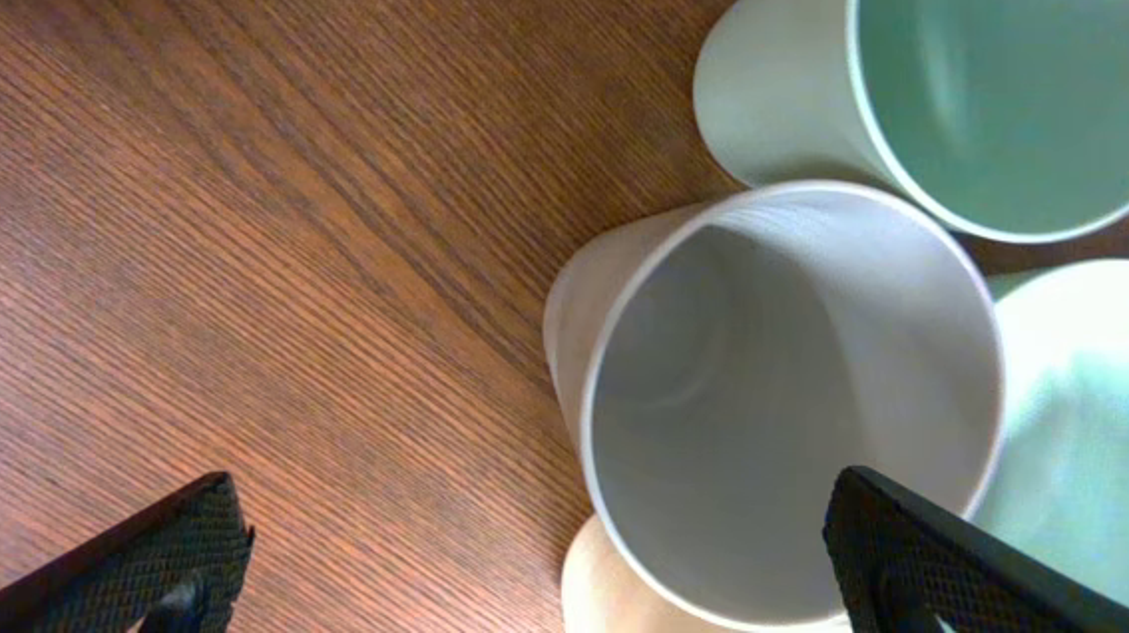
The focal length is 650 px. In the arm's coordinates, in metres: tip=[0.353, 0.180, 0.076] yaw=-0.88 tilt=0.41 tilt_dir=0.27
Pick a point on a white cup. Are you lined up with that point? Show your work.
White cup: pixel (773, 355)
Spot straight below the gripper: (485, 370)
Error right in the image ≈ 0.075 m
Error up in the image ≈ 0.007 m
Image right, in the arm's axes = (cos(yaw), sin(yaw)) = (cos(-0.88), sin(-0.88)) = (0.637, -0.771)
Image up, in the arm's axes = (-sin(yaw), cos(yaw)) = (0.771, 0.637)
Move = error right * image right + error up * image up = 0.075 * (0.637, -0.771) + 0.007 * (0.771, 0.637) = (0.053, -0.053) m
Goal = tip + move = (0.353, 0.180) + (0.053, -0.053) = (0.406, 0.127) m
Distance to move = sqrt(0.053^2 + (-0.053)^2) = 0.075 m
Lined up (within 0.02 m)? 0.075 >= 0.02, so no
